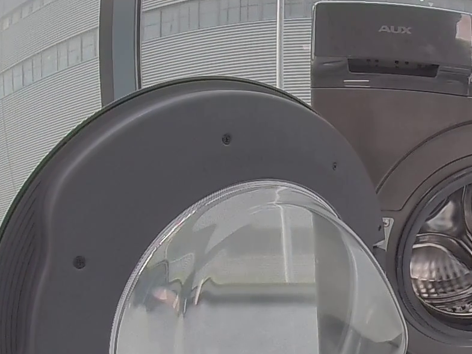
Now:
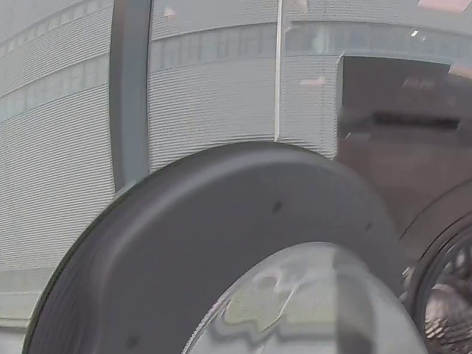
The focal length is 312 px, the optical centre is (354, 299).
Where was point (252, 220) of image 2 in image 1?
[200, 150]
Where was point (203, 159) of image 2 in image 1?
[153, 96]
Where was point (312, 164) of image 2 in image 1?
[265, 96]
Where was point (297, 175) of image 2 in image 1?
[249, 109]
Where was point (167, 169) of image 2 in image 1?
[119, 106]
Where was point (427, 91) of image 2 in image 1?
[404, 36]
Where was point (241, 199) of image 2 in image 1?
[188, 130]
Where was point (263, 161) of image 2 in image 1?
[211, 95]
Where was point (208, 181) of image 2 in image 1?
[154, 113]
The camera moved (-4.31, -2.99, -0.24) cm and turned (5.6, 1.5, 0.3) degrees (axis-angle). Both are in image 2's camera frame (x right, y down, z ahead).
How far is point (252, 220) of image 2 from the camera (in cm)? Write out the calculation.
Same point in image 1: (200, 150)
Lens distortion: too large to triangulate
Depth ≈ 19.6 cm
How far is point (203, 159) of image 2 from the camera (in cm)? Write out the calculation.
Same point in image 1: (153, 96)
Lens distortion: too large to triangulate
Depth ≈ 16.9 cm
